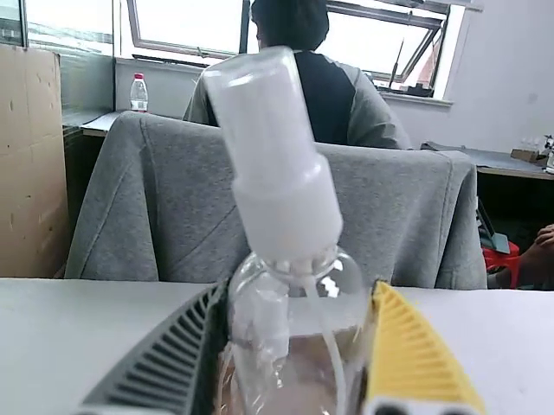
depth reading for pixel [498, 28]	246.4cm
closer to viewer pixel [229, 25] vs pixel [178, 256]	Pixel [178, 256]
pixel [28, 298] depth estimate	44.7cm
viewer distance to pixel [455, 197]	50.7cm
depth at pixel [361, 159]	47.9cm
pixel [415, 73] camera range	259.5cm
